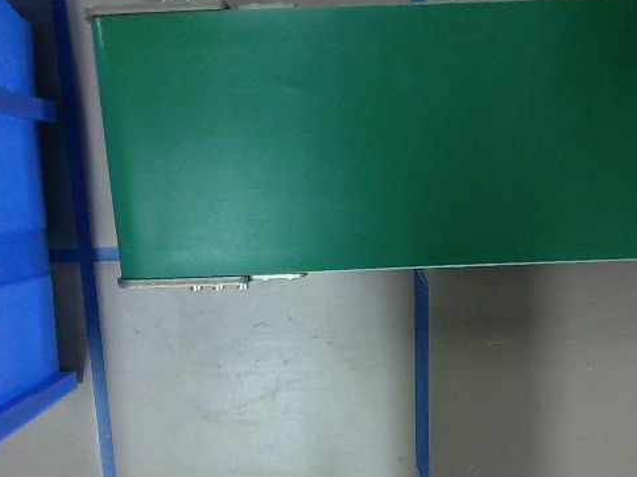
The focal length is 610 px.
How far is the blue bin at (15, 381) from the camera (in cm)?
38.7
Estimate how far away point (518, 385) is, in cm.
46.0
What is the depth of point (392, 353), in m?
0.46
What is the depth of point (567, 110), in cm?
35.7
